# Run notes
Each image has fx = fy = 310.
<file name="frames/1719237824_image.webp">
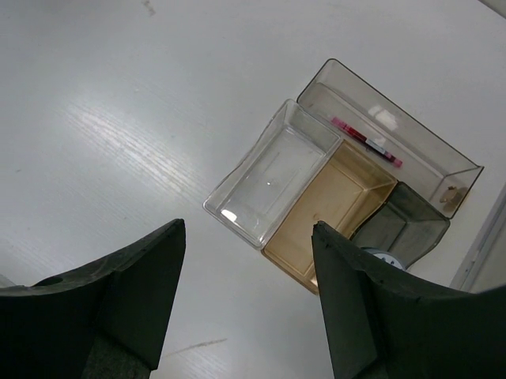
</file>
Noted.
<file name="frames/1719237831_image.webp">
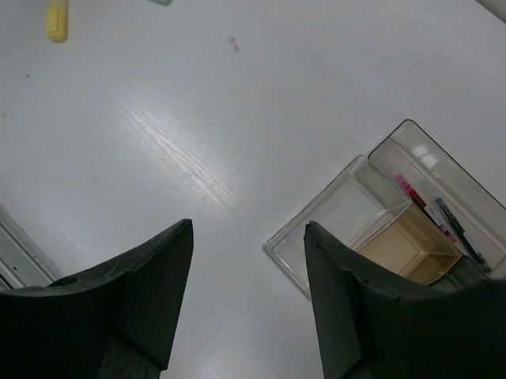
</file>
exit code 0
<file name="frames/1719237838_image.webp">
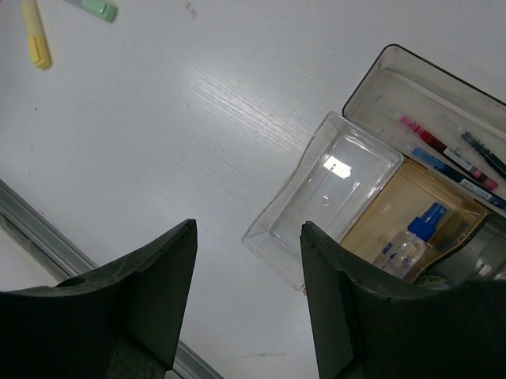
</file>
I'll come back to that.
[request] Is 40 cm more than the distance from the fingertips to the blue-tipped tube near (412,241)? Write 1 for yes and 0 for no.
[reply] 1
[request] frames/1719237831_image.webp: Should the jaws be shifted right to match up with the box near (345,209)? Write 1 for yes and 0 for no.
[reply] 1
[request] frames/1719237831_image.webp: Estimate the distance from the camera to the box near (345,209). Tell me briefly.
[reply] The box near (345,209) sits about 40.9 cm away.
